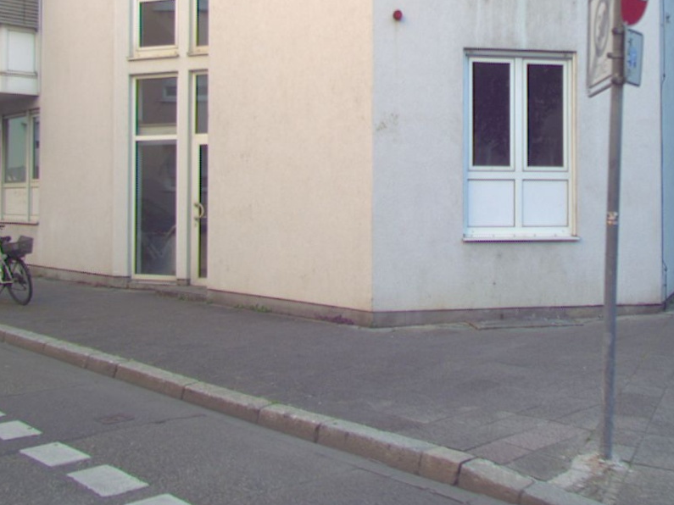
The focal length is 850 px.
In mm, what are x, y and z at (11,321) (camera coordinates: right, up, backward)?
(-3996, -810, -11056)

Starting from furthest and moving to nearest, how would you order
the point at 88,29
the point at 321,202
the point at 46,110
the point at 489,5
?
the point at 46,110
the point at 88,29
the point at 321,202
the point at 489,5

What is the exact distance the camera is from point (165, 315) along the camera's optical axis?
35.9ft

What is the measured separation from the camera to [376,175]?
916 cm

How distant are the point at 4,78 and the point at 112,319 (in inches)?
282

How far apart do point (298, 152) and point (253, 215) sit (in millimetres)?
1201

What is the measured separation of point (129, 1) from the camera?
13.7 meters

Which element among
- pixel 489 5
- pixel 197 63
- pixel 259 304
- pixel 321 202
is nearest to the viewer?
pixel 489 5

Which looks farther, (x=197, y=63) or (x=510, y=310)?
(x=197, y=63)

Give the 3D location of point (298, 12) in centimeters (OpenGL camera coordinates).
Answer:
(-45, 282, -1008)

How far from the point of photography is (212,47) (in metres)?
13.0

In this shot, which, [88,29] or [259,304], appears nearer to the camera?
[259,304]

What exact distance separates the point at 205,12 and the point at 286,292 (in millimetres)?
4012

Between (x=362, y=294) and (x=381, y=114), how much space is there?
75.3 inches

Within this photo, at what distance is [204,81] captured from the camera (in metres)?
13.6

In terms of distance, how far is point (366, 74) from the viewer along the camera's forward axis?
360 inches

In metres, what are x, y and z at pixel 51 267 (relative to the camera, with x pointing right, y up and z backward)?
(-5.05, -0.23, -15.79)

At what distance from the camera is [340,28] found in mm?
9469

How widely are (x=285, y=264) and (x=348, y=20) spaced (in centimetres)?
297

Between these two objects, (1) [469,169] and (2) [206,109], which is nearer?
(1) [469,169]

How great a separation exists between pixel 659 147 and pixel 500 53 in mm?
2158

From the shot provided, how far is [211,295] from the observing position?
11678 millimetres

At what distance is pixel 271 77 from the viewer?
34.5 feet
